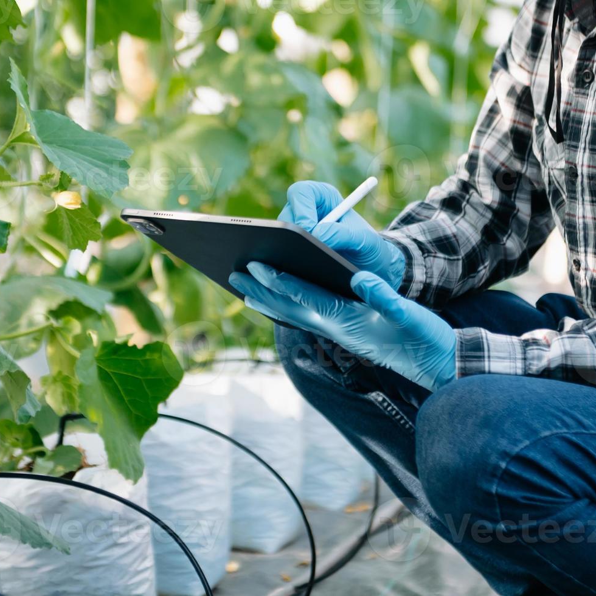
(1) Tell me how long the white grow bag at pixel (274, 446) is, end to end.
Solution: 0.26 meters
(2) The blue latex glove at pixel (359, 322) or the white grow bag at pixel (274, 446), farther from camera?
Solution: the white grow bag
(3) Give me the range from the camera to the black tablet at pixel (245, 246).
Solution: 1.30 meters
